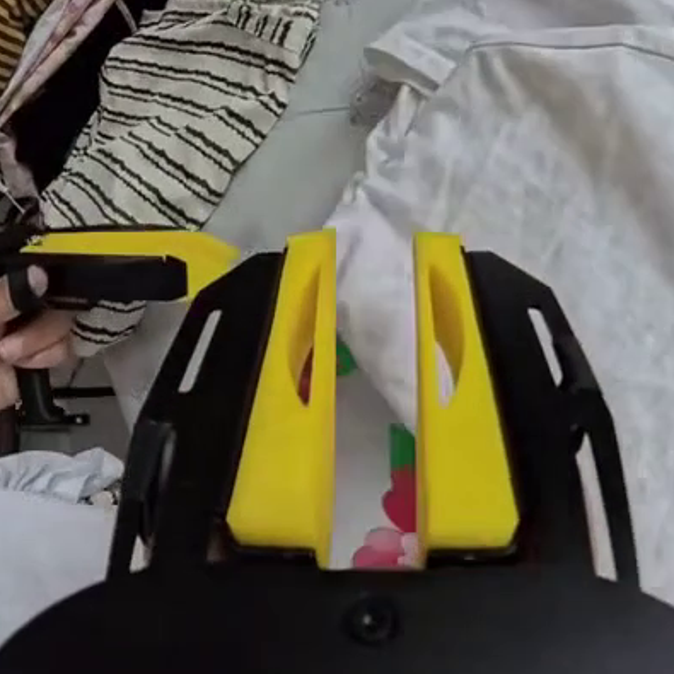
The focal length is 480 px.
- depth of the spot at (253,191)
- About 0.404 metres.
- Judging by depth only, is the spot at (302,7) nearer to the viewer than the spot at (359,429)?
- No.
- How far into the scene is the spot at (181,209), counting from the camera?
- About 0.414 metres.
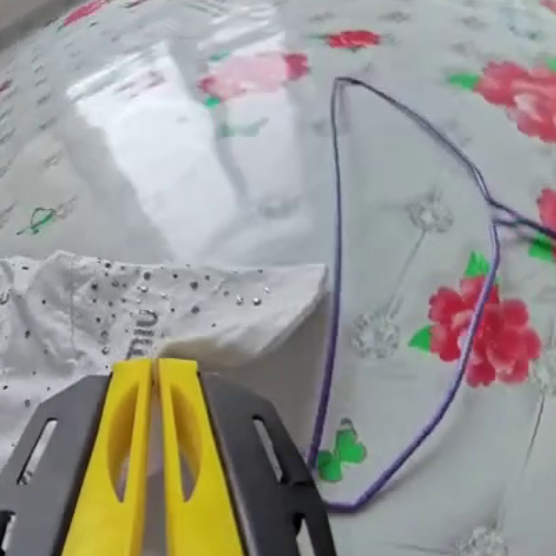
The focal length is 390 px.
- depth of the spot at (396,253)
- About 0.357 metres.
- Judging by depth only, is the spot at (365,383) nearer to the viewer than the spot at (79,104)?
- Yes.
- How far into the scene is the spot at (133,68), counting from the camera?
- About 0.741 metres.
